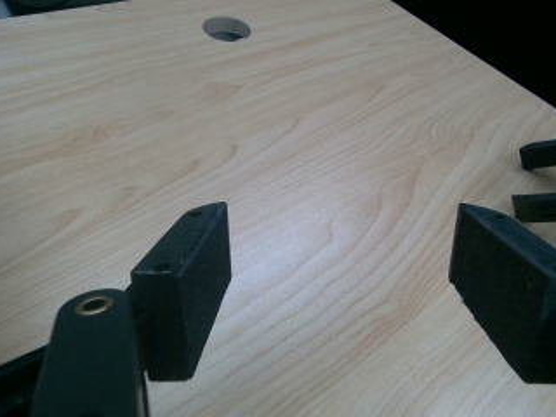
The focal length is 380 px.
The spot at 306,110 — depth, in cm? The depth is 33.6 centimetres.
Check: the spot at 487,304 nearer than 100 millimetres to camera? yes
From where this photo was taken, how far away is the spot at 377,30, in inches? Around 17.5 inches.
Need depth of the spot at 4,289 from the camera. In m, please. 0.211 metres from the camera.
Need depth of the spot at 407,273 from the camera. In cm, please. That's 24.6 centimetres.
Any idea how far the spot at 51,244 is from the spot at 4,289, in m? Roughly 0.032 metres in a straight line.
